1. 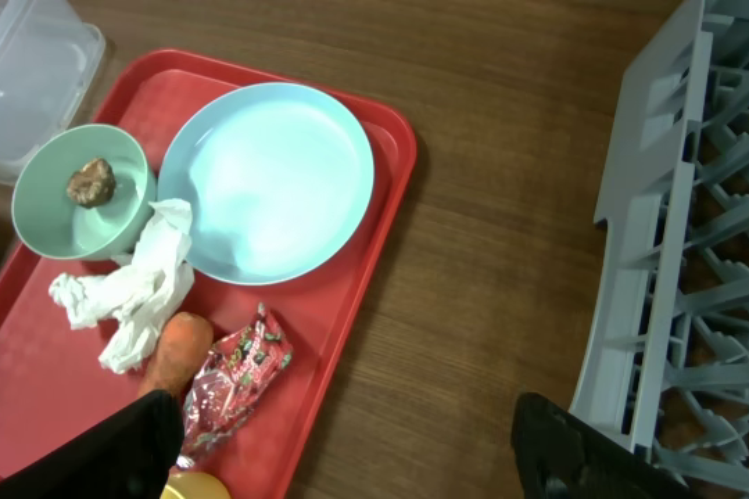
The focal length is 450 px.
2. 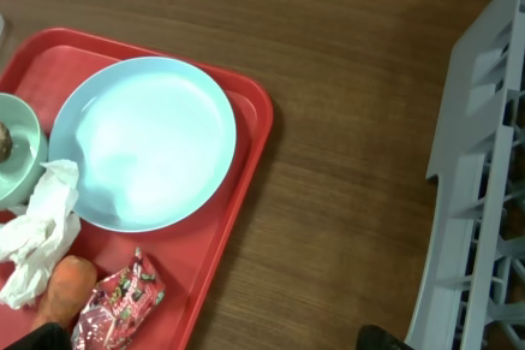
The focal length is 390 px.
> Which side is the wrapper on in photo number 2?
left
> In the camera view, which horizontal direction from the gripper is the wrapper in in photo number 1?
left
